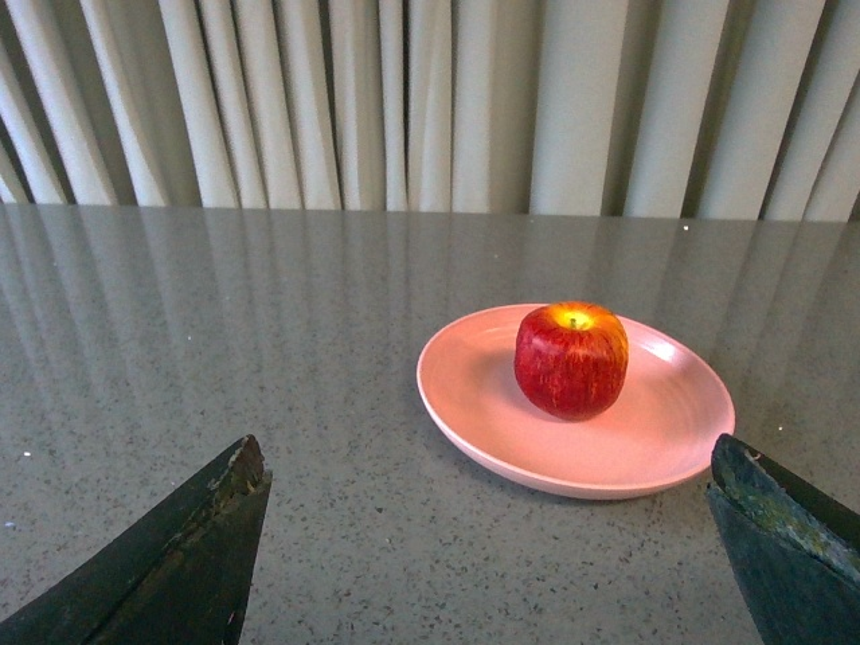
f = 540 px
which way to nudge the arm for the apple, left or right right
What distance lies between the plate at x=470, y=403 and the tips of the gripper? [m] 0.25 m
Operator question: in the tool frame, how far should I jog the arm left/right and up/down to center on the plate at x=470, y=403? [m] 0.02 m right, 0.15 m down
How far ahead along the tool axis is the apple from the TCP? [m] 0.18 m
